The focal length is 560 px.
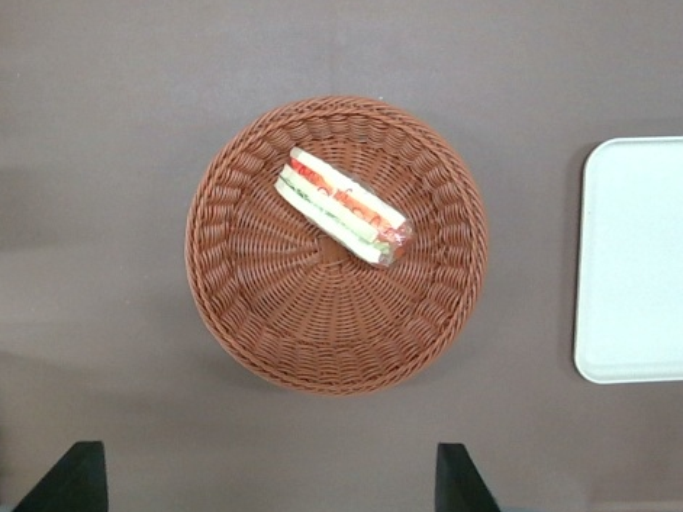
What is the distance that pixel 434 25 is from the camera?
0.572m

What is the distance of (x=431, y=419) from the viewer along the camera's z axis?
25.11 inches

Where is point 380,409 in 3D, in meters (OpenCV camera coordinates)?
(0.044, 0.174, 0.633)

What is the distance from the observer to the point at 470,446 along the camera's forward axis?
0.645 m

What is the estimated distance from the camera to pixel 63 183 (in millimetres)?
576

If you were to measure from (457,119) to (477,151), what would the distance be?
1.55 inches

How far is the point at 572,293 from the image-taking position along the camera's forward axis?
0.623 metres

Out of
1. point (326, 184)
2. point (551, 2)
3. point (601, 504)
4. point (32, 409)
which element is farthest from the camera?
point (601, 504)

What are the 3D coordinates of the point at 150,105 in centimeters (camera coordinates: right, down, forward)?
(-19.5, -15.4, 56.8)

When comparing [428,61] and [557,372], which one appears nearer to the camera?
[428,61]

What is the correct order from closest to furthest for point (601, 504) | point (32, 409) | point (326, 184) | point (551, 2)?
point (326, 184) < point (551, 2) < point (32, 409) < point (601, 504)

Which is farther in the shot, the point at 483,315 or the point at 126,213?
the point at 483,315

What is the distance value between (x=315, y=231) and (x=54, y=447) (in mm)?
389

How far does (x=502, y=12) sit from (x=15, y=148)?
20.27 inches

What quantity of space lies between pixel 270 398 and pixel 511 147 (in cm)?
37.5

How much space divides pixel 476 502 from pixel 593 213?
55.5 cm

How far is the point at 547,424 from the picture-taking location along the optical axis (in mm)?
646

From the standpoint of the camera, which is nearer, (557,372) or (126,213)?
(126,213)

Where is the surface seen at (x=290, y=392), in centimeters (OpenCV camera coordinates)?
(-5.7, 15.3, 62.4)

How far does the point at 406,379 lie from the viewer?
2.067ft

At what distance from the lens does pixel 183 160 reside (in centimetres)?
57.9

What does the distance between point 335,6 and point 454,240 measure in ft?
0.857

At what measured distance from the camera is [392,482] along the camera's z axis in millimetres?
647
